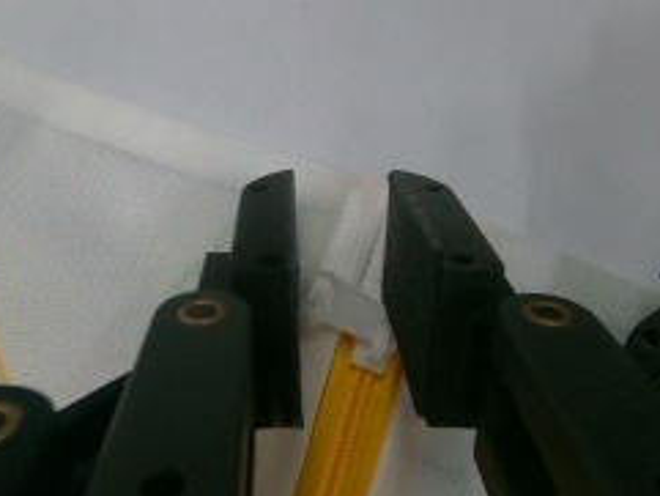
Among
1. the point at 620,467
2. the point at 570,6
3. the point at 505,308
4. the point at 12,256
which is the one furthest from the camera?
the point at 570,6

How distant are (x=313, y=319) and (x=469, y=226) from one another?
0.036 meters

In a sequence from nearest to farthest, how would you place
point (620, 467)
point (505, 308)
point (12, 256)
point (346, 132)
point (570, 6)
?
point (620, 467) → point (505, 308) → point (12, 256) → point (346, 132) → point (570, 6)

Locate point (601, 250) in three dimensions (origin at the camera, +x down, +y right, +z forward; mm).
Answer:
(1, 58, 130)

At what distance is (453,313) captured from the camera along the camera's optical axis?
0.251ft

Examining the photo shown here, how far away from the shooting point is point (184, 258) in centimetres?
11.0

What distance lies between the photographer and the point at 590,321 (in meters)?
0.070

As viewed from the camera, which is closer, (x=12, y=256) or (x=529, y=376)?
(x=529, y=376)

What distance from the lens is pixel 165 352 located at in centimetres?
6.2

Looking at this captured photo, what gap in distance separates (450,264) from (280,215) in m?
0.026

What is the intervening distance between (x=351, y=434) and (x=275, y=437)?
0.043ft

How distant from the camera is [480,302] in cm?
7.6

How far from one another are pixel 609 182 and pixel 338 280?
7.1 cm

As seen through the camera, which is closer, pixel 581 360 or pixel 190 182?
pixel 581 360

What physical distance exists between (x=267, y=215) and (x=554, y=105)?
0.090 meters

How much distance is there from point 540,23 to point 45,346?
139mm

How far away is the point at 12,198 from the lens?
0.355 feet

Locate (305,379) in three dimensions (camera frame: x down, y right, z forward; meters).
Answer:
(0.023, -0.004, 0.105)

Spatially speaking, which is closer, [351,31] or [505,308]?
[505,308]

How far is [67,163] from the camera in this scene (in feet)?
0.372

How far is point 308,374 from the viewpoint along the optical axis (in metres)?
0.105

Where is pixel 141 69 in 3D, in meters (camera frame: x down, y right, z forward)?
(-0.038, -0.041, 0.126)

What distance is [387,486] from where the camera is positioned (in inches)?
3.97
